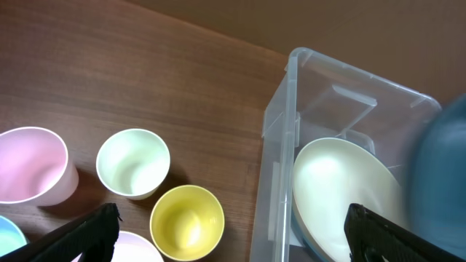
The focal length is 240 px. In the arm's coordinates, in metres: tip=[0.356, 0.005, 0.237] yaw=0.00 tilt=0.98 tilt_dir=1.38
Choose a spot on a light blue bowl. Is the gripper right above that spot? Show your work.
Light blue bowl: pixel (13, 240)
Spot straight below the gripper: (180, 244)
Offset right in the image ≈ -0.178 m
Offset up in the image ≈ -0.001 m
Image right, in the arm's axes = (cos(yaw), sin(yaw)) = (cos(0.00), sin(0.00)) = (1.000, 0.000)
Image up, in the arm's axes = (-sin(yaw), cos(yaw)) = (0.000, 1.000)
Move = offset right × image right + offset up × image up = -0.178 × (1.000, 0.000) + (-0.001) × (0.000, 1.000) = (-0.178, -0.001) m
Goal = tip + move = (0.356, 0.005) + (-0.178, -0.001) = (0.178, 0.004) m
Distance to move = √((-0.178)² + (-0.001)²) = 0.178 m
Lined up (within 0.02 m)? 0.178 ≥ 0.02, so no
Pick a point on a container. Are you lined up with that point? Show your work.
Container: pixel (333, 101)
Spot straight below the gripper: (180, 244)
Offset right in the image ≈ 0.228 m
Offset up in the image ≈ 0.224 m
Image right, in the arm's axes = (cos(yaw), sin(yaw)) = (cos(0.00), sin(0.00)) = (1.000, 0.000)
Image up, in the arm's axes = (-sin(yaw), cos(yaw)) = (0.000, 1.000)
Move = offset right × image right + offset up × image up = 0.228 × (1.000, 0.000) + 0.224 × (0.000, 1.000) = (0.228, 0.224) m
Goal = tip + move = (0.356, 0.005) + (0.228, 0.224) = (0.584, 0.229) m
Distance to move = √(0.228² + 0.224²) = 0.320 m
Lined up (within 0.02 m)? 0.320 ≥ 0.02, so no
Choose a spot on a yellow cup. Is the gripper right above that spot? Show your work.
Yellow cup: pixel (186, 215)
Spot straight below the gripper: (180, 244)
Offset right in the image ≈ 0.004 m
Offset up in the image ≈ 0.035 m
Image right, in the arm's axes = (cos(yaw), sin(yaw)) = (cos(0.00), sin(0.00)) = (1.000, 0.000)
Image up, in the arm's axes = (-sin(yaw), cos(yaw)) = (0.000, 1.000)
Move = offset right × image right + offset up × image up = 0.004 × (1.000, 0.000) + 0.035 × (0.000, 1.000) = (0.004, 0.035) m
Goal = tip + move = (0.356, 0.005) + (0.004, 0.035) = (0.360, 0.040) m
Distance to move = √(0.004² + 0.035²) = 0.035 m
Lined up (within 0.02 m)? 0.035 ≥ 0.02, so no
